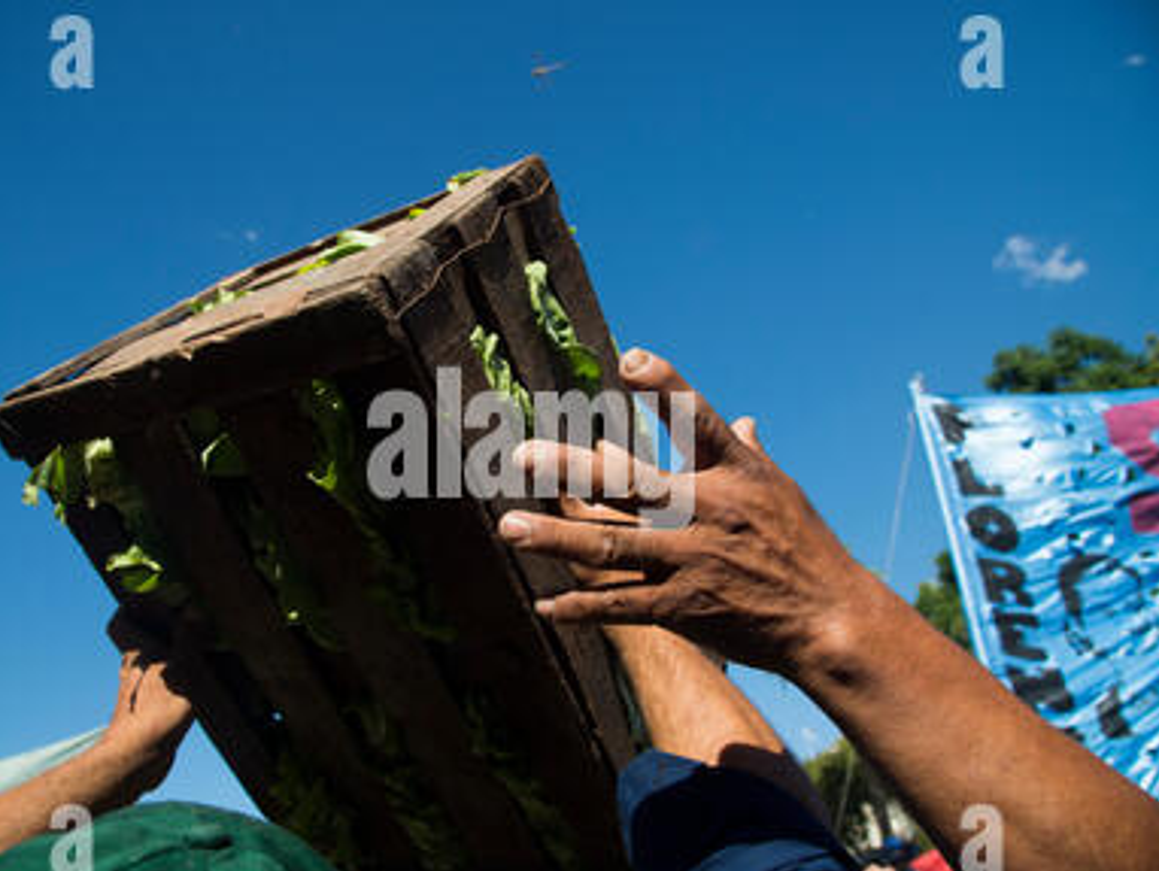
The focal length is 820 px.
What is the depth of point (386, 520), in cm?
55.4
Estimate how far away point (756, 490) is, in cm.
42.0
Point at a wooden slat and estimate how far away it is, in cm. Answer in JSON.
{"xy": [480, 541], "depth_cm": 52.9}
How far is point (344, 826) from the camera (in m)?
0.70
